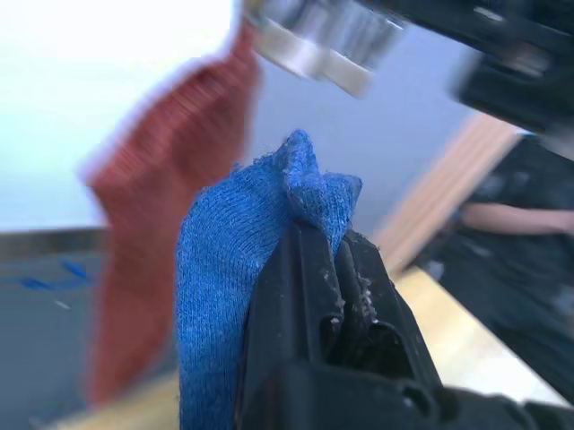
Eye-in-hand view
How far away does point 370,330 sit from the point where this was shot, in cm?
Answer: 6.2 cm.
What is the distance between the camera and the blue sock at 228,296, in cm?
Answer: 8.7 cm.
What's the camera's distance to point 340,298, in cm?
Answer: 6.3 cm.
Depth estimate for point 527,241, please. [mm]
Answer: 898 mm.
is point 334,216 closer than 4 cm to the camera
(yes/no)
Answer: No.
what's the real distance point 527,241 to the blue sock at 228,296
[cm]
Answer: 103.6 cm.
